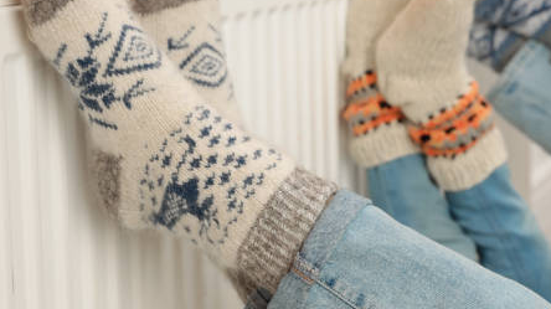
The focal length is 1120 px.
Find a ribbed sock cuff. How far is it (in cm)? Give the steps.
Position in the image: (279, 232)
Opposite edges: (240, 294), (317, 176)
Size in the image = √((317 − 240)² + (294 − 176)²) = 141 px
Real size ≈ 10.9 cm
Depth = focal length × real size / size in the image = 1120 × 10.9 / 141 = 86.6 cm
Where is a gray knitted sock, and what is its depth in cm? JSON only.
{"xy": [159, 122], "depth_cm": 89.1}
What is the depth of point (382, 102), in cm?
114.0
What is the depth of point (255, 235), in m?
0.870
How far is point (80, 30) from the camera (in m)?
0.869
